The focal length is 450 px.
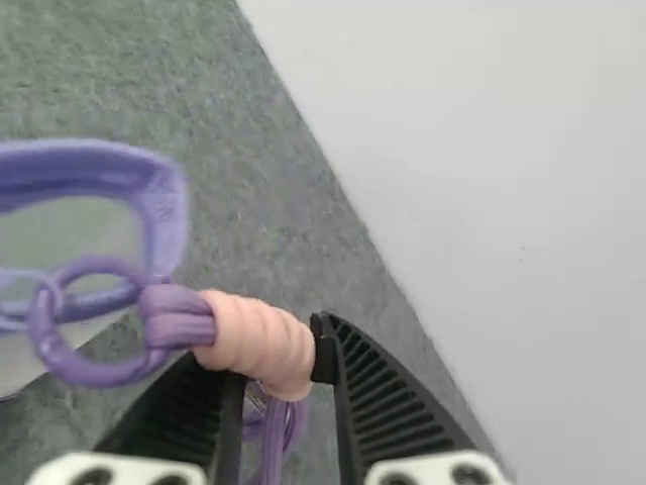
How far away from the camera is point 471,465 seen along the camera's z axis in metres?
0.075

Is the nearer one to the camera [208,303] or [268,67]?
[208,303]

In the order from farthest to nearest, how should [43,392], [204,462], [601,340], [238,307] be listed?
1. [601,340]
2. [43,392]
3. [238,307]
4. [204,462]

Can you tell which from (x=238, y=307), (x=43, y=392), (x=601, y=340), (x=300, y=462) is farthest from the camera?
(x=601, y=340)

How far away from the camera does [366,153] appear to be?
0.411 m

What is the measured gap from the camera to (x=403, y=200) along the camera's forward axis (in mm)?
419

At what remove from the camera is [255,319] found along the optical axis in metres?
0.099

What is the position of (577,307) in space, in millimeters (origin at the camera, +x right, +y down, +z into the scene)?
(210, 55, 390)

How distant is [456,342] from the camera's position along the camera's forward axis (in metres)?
0.486

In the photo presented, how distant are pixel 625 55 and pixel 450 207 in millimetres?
164

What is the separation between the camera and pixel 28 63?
27.8cm

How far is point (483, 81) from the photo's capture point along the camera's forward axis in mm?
329

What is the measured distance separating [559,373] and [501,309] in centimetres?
8.5

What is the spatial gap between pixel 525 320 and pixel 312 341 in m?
0.366

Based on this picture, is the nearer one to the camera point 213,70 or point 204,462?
point 204,462

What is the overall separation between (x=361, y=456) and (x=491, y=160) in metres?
0.317

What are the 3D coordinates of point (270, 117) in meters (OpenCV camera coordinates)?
(-0.054, -0.109, 0.396)

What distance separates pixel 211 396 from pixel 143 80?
0.975ft

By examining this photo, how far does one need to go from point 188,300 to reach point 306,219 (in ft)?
1.010

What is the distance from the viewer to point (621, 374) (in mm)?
402

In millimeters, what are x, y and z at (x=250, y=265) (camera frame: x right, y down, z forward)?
(-63, 17, 349)

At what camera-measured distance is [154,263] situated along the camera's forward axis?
104 mm

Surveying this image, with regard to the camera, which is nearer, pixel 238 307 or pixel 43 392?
pixel 238 307
